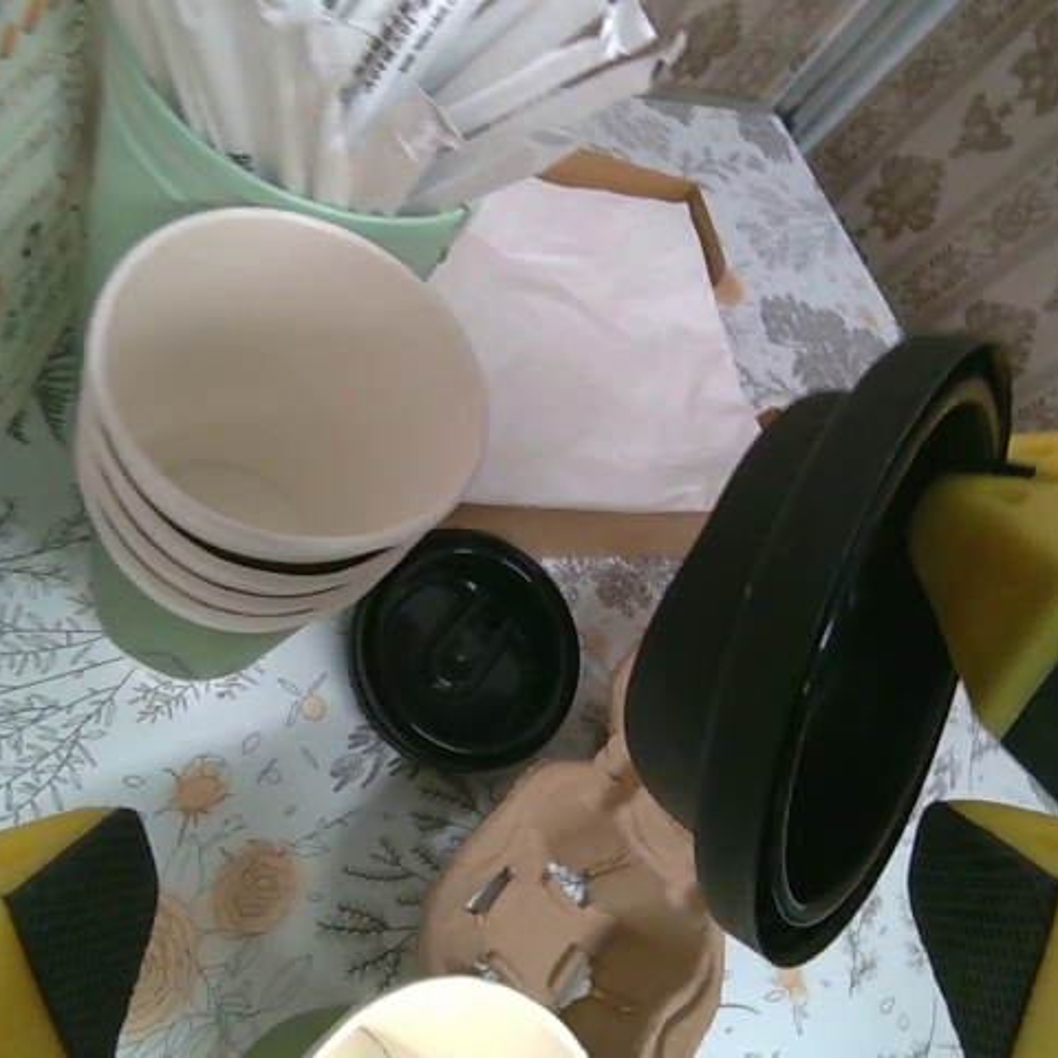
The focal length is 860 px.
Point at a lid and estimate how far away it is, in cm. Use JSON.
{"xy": [466, 649], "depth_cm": 33.6}
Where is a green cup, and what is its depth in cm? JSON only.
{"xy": [157, 177], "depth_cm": 21.4}
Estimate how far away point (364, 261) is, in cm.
21.4
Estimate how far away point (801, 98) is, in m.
0.724
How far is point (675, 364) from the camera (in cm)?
43.2
